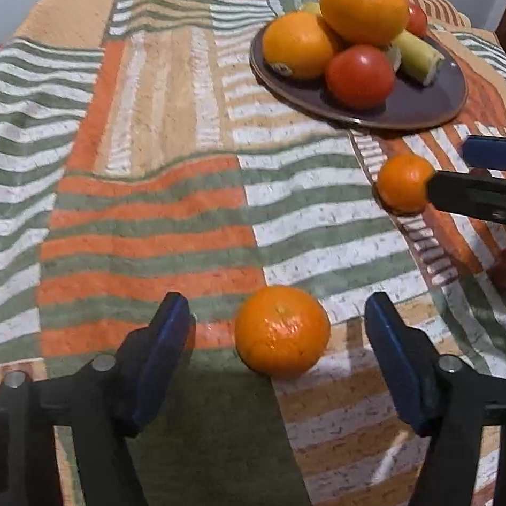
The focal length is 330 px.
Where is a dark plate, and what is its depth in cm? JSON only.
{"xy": [412, 108], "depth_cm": 23.3}
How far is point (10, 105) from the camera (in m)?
0.183
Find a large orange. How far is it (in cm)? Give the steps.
Location: (282, 326)
Endpoints: (236, 316), (326, 346)
Size in pixels = √((326 - 236)² + (346 - 316)²) = 95 px
Actual size ≈ 3.5 cm
Depth = focal length × actual size / size in pixels = 330 × 3.5 / 95 = 12.2 cm
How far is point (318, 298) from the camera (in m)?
0.144
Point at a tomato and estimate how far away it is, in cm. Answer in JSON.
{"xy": [359, 77], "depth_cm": 20.1}
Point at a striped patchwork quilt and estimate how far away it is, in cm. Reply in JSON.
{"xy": [118, 161], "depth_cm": 19.6}
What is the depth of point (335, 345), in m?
0.131
